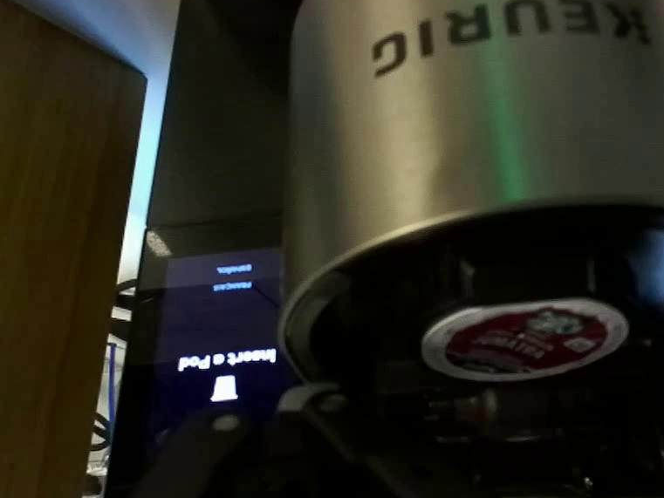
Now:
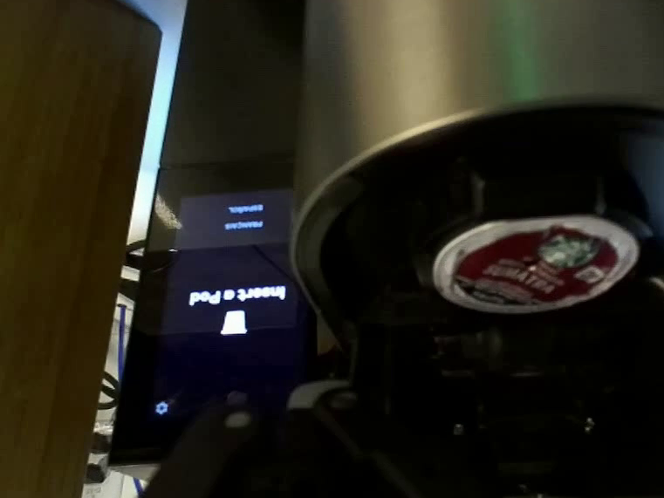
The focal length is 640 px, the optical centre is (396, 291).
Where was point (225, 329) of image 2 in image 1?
[215, 395]
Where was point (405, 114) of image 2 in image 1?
[393, 212]
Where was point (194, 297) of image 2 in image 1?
[183, 363]
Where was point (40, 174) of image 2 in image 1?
[26, 227]
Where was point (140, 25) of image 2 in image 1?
[126, 74]
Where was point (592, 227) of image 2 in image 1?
[581, 307]
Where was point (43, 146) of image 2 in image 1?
[29, 198]
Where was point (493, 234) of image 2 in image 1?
[482, 315]
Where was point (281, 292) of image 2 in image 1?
[271, 355]
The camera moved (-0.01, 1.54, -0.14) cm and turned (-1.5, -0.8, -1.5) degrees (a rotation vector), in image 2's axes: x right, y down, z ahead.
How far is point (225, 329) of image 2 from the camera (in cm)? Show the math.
Same point in image 1: (215, 395)
Lens distortion: small
Corrected for the turn = (215, 395) rotated by (1.5, 0.8, 1.5) degrees = (223, 373)
Disparity in y = 373 - 329 = 44 px
Pixels from centre = 373 - 291 = 82 px
Depth = (focal length * move down - pixels from centre * move ahead) / disparity = (640 * 1.54 - 82 * (-0.14)) / 44 = (985.6 - (-11.48)) / 44 = 997.08 / 44 = 22.7 cm
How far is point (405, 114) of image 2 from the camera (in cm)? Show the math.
Same point in image 1: (393, 212)
Lens distortion: small
Corrected for the turn = (393, 212) rotated by (1.5, 0.8, 1.5) degrees = (404, 195)
Disparity in y = 195 - 114 = 81 px
Pixels from centre = 195 - 291 = -96 px
Depth = (focal length * move down - pixels from centre * move ahead) / disparity = (640 * 1.54 - (-96) * (-0.14)) / 81 = (985.6 - 13.44) / 81 = 972.16 / 81 = 12.0 cm
